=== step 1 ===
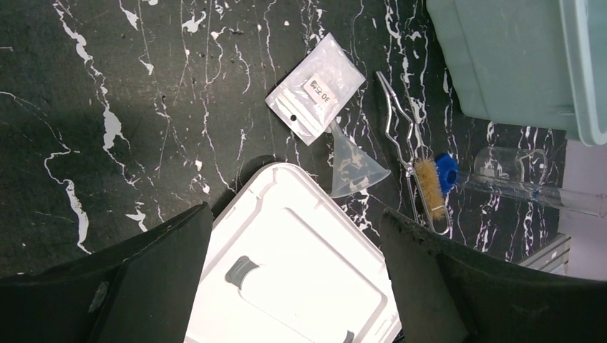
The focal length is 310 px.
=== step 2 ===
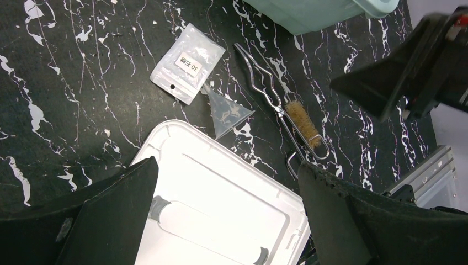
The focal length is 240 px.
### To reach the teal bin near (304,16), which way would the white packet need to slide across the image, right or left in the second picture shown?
Right

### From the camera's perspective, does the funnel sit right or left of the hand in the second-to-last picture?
Right

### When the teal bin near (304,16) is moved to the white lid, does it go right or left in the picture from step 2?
Left

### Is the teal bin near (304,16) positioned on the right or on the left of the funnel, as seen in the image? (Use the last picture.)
Right

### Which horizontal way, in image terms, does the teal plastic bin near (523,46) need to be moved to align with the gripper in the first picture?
Left

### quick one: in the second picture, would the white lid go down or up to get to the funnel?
Up

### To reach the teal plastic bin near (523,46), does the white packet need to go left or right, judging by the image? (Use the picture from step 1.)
Right

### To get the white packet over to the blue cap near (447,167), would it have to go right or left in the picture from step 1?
Right

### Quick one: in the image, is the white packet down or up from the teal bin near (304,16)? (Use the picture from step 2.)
Down

